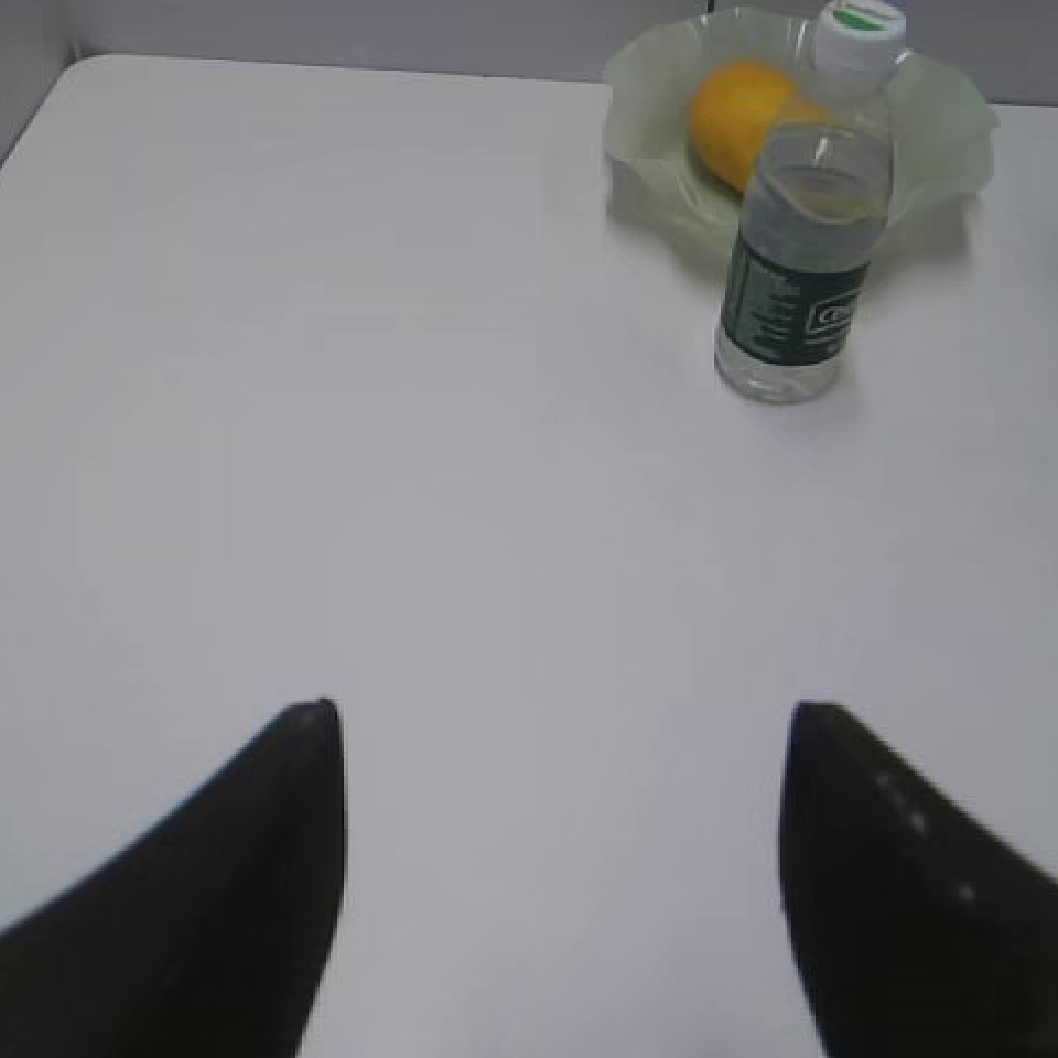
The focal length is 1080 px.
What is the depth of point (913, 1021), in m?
0.082
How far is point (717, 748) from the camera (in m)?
0.386
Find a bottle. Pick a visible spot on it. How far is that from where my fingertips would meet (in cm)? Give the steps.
Where the fingertips would meet: at (555, 778), depth: about 12.0 cm
Bottle: at (823, 181), depth: about 42.9 cm
Ahead = object depth - fingertip depth = 42.9 - 12.0 = 30.9 cm
Right of the fingertips: about 11.1 cm
Down from the fingertips: about -15.4 cm
Distance = sqrt(ahead^2 + right^2 + down^2) = sqrt(30.9^2 + 11.1^2 + (-15.4)^2) = 36.3 cm
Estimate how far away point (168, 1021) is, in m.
0.070
